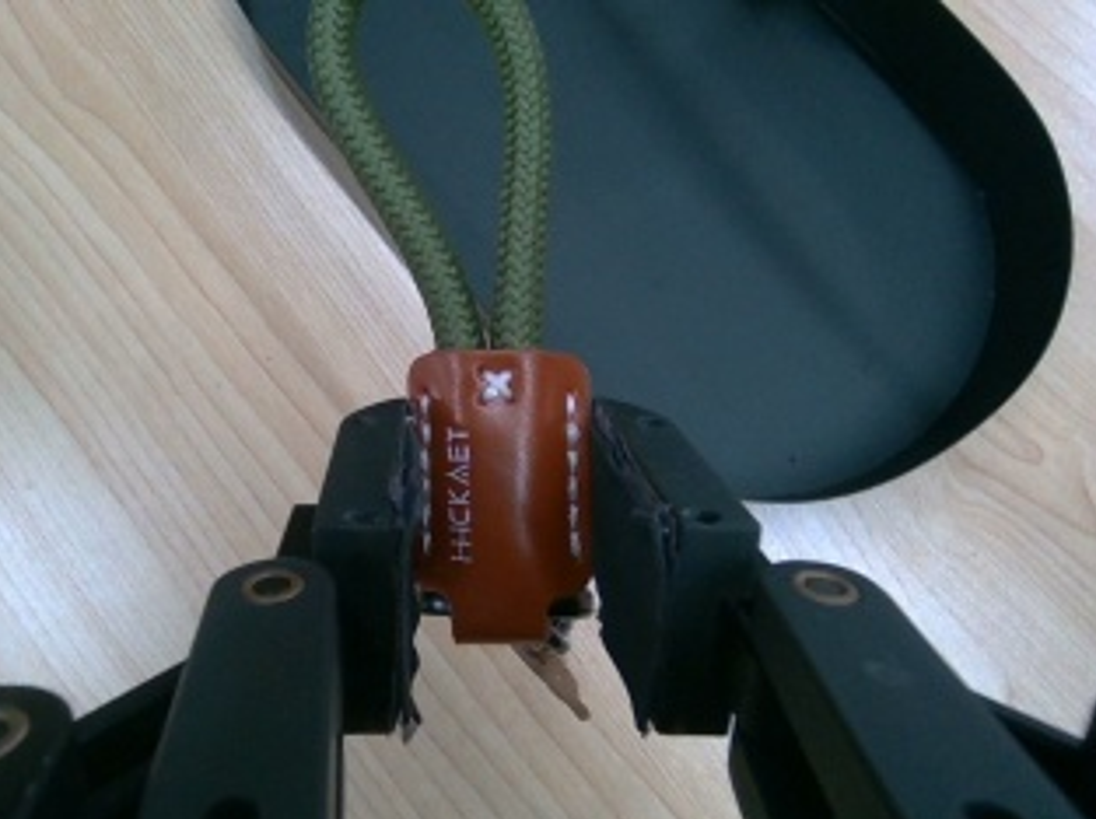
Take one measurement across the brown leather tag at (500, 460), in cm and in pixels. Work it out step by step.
Real size ≈ 3.7 cm
Edge pixels: (500, 351), (500, 642)
Size in the image = 642 − 351 = 291 px
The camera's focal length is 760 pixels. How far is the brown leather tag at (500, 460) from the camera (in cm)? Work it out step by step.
Depth = focal length × real size / size in the image = 760 × 3.7 / 291 = 9.7 cm
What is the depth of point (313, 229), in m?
0.252
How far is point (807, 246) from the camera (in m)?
0.235
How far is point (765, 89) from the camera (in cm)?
24.3
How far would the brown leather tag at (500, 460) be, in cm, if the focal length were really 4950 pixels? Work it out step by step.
Depth = focal length × real size / size in the image = 4950 × 3.7 / 291 = 62.9 cm
